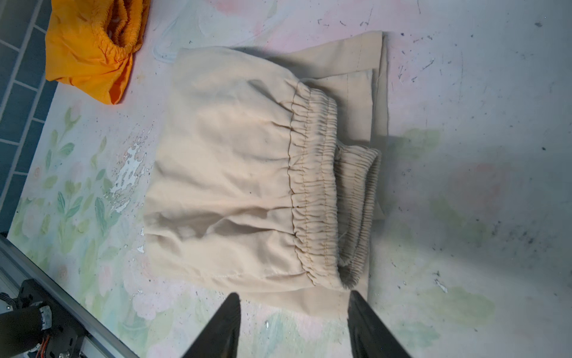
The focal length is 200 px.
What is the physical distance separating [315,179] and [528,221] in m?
0.172

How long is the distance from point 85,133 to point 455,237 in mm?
607

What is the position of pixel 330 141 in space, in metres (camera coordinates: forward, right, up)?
(0.177, 0.035, 0.036)

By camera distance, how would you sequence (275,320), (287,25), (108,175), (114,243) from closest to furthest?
(275,320)
(287,25)
(114,243)
(108,175)

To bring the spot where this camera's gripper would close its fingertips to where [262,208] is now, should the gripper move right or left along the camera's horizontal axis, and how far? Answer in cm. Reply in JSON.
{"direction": "left", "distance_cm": 2.7}

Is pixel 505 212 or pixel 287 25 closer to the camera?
pixel 505 212

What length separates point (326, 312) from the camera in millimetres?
194

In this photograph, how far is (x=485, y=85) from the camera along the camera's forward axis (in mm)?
184

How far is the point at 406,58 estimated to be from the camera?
21.1 cm

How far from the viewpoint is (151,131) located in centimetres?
33.0

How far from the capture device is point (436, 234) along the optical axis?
0.594ft

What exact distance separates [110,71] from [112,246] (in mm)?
303

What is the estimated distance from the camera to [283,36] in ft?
0.877

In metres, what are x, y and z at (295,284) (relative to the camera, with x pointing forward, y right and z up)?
(0.192, 0.005, -0.087)

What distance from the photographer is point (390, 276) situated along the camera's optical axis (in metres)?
0.189

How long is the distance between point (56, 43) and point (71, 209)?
0.305 metres

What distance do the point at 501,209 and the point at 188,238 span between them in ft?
0.913

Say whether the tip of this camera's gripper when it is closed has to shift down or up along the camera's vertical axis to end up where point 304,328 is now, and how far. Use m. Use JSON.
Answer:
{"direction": "down", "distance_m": 0.087}

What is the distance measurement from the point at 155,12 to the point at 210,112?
1.092ft

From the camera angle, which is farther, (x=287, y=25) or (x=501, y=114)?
(x=287, y=25)

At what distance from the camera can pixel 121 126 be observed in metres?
0.359

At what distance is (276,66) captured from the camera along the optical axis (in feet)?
0.664

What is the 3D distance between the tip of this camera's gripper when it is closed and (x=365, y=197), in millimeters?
116

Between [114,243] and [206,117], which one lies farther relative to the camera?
[114,243]

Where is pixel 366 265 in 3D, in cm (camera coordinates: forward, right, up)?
(18.2, 6.8, -6.7)

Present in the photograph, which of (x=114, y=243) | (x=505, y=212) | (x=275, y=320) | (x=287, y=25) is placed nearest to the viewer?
(x=505, y=212)

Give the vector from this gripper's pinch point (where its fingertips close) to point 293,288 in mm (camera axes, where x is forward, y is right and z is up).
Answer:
(100, 3, -41)
